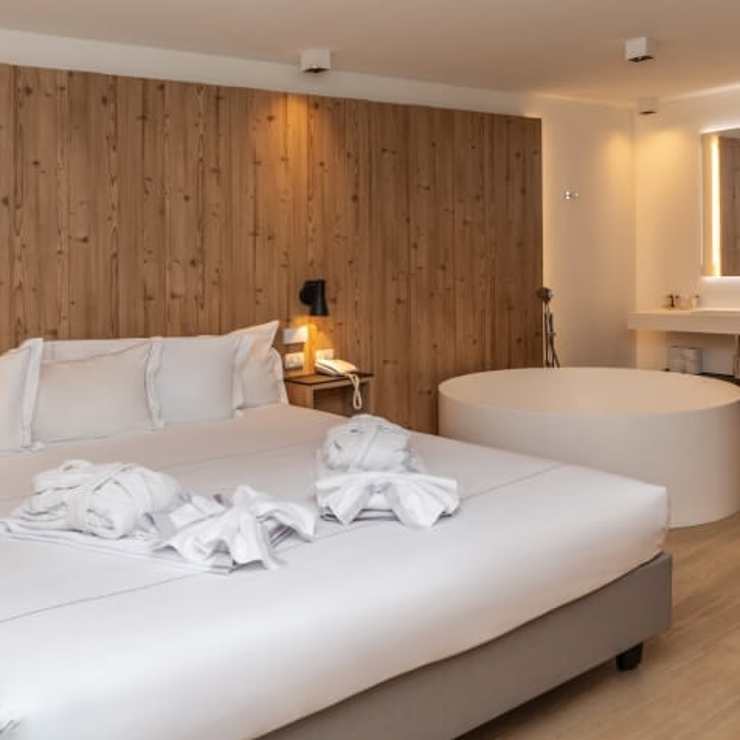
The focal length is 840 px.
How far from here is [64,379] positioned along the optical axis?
336 centimetres

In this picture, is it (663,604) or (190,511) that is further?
(663,604)

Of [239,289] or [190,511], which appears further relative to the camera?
[239,289]

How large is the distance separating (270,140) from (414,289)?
1.25 metres

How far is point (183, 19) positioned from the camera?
145 inches

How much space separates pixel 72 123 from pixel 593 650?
10.0ft

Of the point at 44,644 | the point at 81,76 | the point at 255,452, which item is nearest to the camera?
the point at 44,644

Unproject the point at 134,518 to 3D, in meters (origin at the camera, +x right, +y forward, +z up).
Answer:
(-0.59, 2.04, -0.37)

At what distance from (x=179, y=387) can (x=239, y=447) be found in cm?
62

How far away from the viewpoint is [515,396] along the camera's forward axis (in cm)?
534

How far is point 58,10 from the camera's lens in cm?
345

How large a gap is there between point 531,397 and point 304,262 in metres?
1.77

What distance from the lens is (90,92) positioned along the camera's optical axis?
380 cm

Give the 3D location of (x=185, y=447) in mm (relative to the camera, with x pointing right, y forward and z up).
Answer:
(-725, 3221, -305)

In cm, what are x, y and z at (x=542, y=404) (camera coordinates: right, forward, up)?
(108, 548, -23)

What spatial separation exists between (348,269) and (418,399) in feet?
3.06

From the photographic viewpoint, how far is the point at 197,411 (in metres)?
3.70

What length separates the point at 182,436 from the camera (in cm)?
341

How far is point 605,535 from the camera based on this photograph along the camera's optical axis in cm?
238

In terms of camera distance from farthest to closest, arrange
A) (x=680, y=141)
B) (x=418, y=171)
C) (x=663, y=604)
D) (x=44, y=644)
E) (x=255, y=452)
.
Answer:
(x=680, y=141), (x=418, y=171), (x=255, y=452), (x=663, y=604), (x=44, y=644)

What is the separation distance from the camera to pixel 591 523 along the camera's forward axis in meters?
2.36

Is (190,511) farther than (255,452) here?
No

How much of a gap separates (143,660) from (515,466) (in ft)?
5.37
